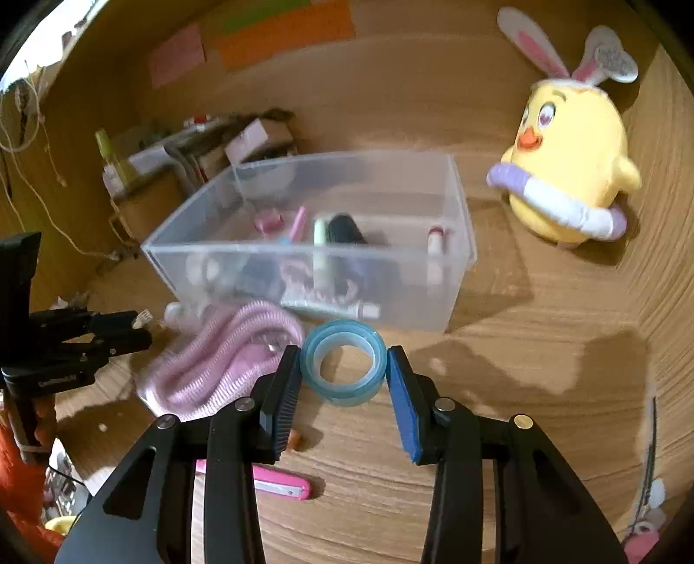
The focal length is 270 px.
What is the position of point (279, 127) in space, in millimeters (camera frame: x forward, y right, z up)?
(323, -88, 227)

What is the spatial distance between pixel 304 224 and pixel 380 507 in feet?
0.923

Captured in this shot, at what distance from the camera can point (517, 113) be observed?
0.761 feet

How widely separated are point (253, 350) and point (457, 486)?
5.77 inches

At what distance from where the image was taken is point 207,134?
0.935ft

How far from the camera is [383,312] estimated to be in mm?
179

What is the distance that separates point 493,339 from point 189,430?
0.188 m

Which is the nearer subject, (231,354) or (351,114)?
(231,354)

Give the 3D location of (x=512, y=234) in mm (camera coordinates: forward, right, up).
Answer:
(243, 184, 58)

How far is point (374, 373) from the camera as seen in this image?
112mm

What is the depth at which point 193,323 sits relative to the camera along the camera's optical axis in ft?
0.597

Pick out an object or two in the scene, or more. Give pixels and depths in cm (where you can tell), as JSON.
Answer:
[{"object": "yellow plush chick", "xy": [568, 160]}, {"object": "clear bin", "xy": [312, 243]}, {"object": "blue tape roll", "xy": [344, 362], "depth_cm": 17.8}]

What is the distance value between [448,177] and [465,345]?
15.5 cm

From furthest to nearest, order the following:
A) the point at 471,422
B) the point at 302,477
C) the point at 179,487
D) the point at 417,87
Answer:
1. the point at 417,87
2. the point at 302,477
3. the point at 471,422
4. the point at 179,487

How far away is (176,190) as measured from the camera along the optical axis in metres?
0.289

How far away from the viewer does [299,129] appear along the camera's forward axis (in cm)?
34.4

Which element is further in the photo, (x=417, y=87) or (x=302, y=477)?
(x=417, y=87)

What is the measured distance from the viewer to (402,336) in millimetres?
185
